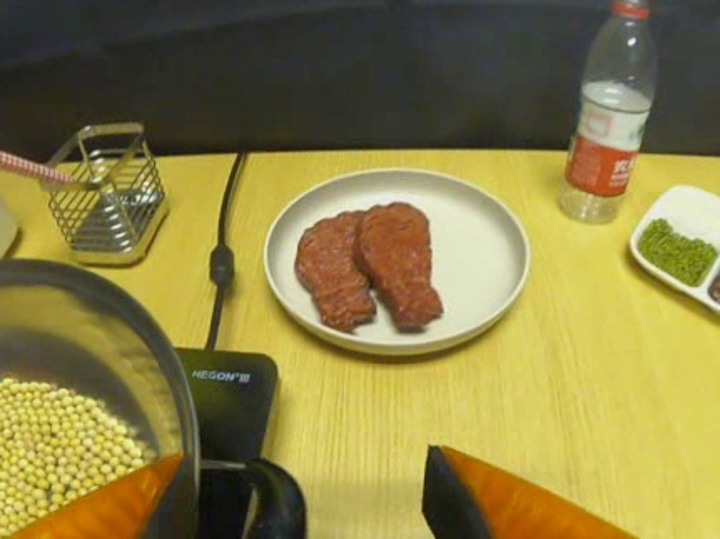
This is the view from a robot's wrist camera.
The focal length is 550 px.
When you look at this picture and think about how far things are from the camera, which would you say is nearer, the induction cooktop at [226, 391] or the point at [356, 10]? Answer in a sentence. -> I'd say the induction cooktop at [226, 391].
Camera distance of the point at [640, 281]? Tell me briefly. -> 0.412m.
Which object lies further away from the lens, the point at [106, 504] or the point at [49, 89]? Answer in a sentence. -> It would be the point at [49, 89].
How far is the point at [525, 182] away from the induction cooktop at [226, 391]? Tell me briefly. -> Just about 0.387m.
